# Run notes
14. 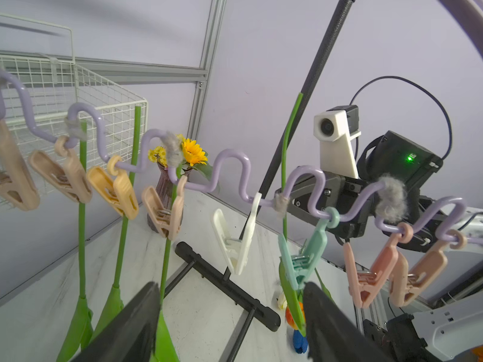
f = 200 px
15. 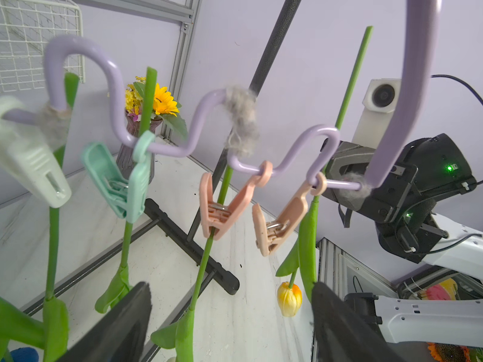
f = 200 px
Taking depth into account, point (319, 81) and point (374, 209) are 43.8 cm apart.
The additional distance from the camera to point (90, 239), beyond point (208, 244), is 28.2 cm.
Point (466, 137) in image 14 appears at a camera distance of 53.3 cm.
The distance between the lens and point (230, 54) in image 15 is 60.9 cm.
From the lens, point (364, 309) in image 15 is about 43.2 cm away.
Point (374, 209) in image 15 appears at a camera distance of 22.8 cm.
